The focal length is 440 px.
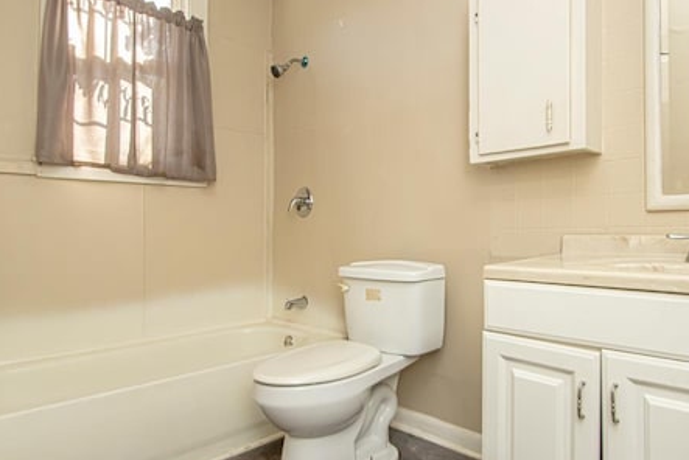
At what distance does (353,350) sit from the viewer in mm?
1648

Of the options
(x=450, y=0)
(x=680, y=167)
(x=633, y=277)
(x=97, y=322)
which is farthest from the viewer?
(x=97, y=322)

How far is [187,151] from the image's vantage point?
2.39 m

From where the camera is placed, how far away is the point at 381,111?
210 centimetres

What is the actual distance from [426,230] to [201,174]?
128 centimetres

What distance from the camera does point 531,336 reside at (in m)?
1.05

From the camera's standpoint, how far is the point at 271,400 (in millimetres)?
1427

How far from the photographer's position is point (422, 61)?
1.92 m

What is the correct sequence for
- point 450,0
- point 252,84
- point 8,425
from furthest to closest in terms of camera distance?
point 252,84 > point 450,0 > point 8,425

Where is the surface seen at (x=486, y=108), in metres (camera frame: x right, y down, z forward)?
(0.51, -0.44, 1.52)

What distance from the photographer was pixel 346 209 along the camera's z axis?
229 centimetres

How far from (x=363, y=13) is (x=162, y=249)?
1.58 meters

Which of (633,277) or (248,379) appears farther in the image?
(248,379)

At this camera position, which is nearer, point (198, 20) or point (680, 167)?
point (680, 167)

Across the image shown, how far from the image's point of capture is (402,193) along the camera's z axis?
6.60 ft

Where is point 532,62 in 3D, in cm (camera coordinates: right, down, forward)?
(62, -55, 139)

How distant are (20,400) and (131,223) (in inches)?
33.6

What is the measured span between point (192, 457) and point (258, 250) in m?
1.23

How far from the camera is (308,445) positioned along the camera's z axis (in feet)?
4.94

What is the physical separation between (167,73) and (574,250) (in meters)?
2.08

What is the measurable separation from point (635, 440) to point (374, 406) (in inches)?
40.6

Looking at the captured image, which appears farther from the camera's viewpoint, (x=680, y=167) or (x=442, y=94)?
(x=442, y=94)

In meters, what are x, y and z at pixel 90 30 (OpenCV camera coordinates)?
(-1.12, -0.89, 2.11)
